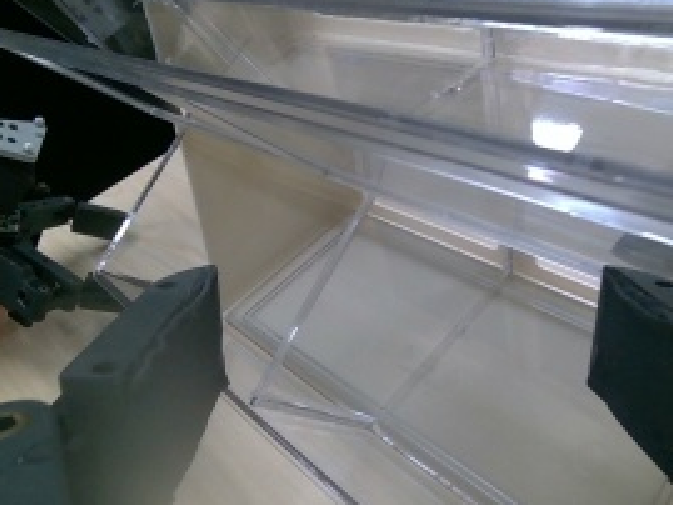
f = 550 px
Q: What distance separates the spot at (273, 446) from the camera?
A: 26.7 cm.
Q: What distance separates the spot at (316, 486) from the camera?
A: 24.5 cm.
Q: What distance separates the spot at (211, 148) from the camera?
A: 31.9 cm.
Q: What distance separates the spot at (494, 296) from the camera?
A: 29.9 cm.
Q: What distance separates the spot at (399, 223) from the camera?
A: 36.7 cm.
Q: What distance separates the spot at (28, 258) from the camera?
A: 33.9 cm.
